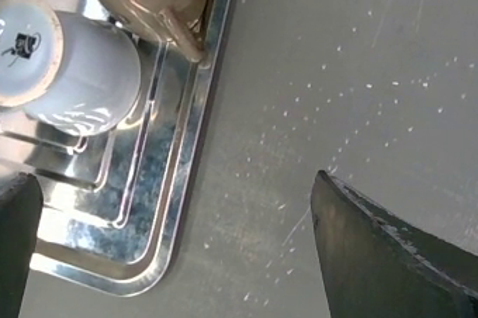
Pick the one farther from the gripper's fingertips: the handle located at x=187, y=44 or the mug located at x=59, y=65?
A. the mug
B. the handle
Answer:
B
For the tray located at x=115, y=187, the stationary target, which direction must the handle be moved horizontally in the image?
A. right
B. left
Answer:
B
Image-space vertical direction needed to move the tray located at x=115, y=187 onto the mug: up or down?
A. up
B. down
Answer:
A
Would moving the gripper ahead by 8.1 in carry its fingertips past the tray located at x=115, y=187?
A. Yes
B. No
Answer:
A
